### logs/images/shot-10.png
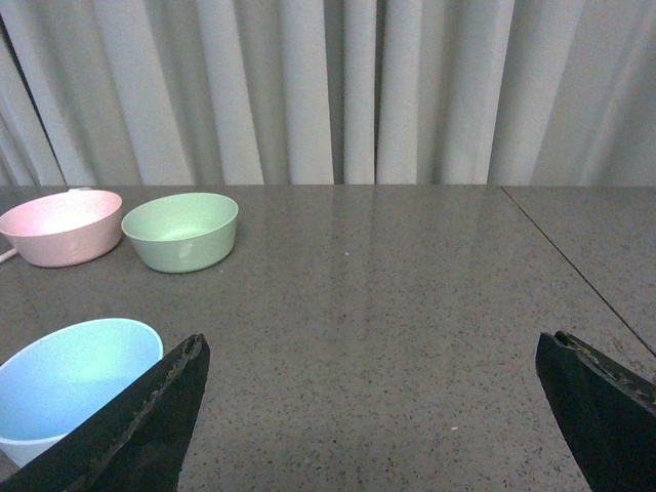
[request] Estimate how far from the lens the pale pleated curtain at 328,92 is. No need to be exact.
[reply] 58 centimetres
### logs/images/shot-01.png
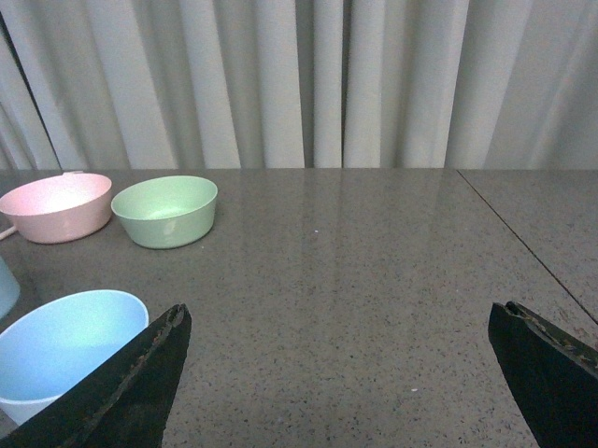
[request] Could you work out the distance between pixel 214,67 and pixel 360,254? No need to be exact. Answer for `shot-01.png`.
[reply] 36 centimetres
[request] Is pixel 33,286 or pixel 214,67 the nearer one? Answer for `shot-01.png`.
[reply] pixel 33,286
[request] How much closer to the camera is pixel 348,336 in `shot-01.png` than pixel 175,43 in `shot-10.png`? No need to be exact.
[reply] 26 centimetres
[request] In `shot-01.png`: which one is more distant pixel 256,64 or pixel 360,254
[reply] pixel 256,64
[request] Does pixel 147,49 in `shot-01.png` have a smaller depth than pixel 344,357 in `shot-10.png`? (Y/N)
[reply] N
